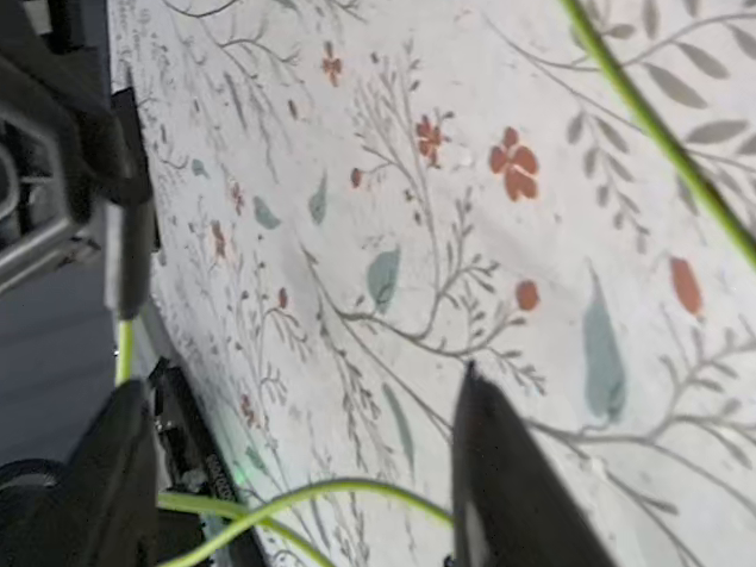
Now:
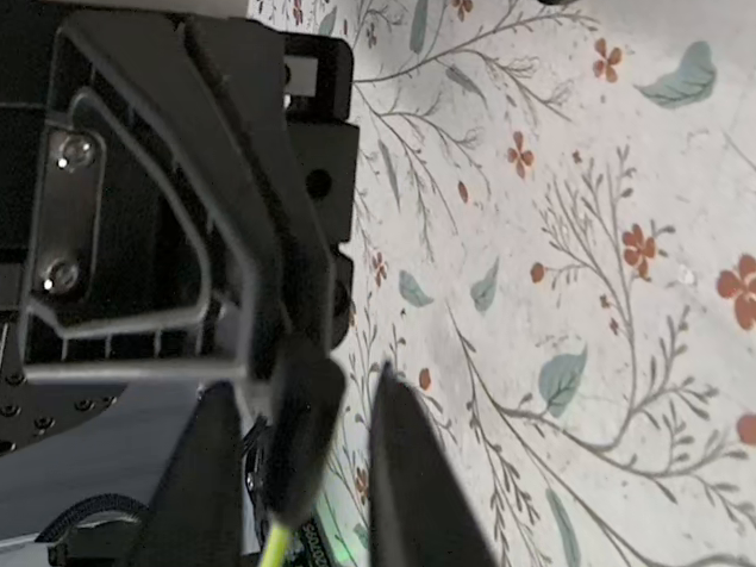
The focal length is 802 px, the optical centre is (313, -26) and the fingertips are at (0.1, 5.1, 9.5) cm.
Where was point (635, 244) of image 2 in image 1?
[425, 135]
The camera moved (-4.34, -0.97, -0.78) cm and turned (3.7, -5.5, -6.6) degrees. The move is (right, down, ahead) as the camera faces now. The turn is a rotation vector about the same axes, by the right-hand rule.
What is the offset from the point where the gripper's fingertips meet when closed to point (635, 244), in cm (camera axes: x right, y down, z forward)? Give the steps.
In image 1: (425, 135)
Lens distortion: small
Corrected for the turn = (425, 135) rotated by (-3.7, 5.5, 6.6) degrees = (484, 210)
Disparity in x = 484 - 635 = -151 px
Pixels from centre = 484 - 313 = 171 px
Depth = (focal length * move right - pixels from centre * move ahead) / disparity = (802 * (-4.34) - 171 * (-0.78)) / (-151) = (-3480.68 - (-133.38)) / (-151) = -3347.3 / (-151) = 22.2 cm
Right of the camera ~ 8.9 cm
Down from the camera ~ 7.0 cm
From the fingertips = (right, down, depth) - fingertips = (8.9, 7.0, 22.2) - (0.1, 5.1, 9.5) = (8.8, 1.9, 12.7) cm
Between the fingers? no
